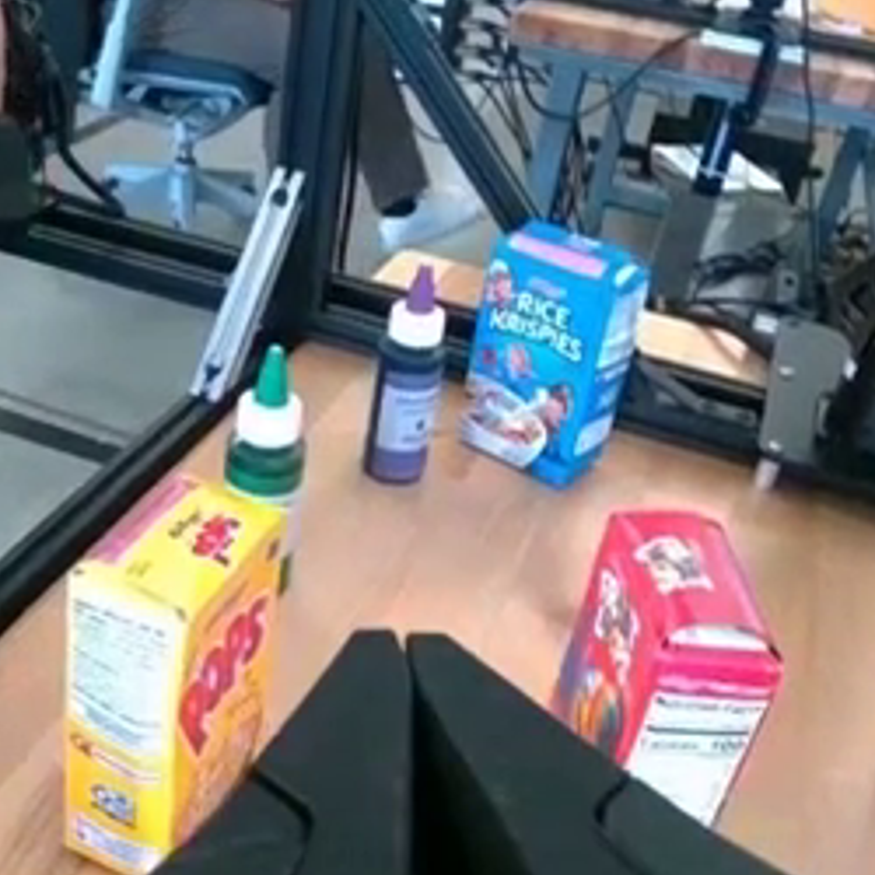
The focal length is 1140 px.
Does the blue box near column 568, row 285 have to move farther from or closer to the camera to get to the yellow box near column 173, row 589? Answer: Closer.
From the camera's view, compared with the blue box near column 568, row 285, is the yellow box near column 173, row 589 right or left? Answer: Left.
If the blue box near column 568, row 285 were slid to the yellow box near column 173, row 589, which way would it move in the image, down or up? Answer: Down.
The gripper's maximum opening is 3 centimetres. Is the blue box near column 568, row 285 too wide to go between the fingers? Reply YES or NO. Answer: YES.
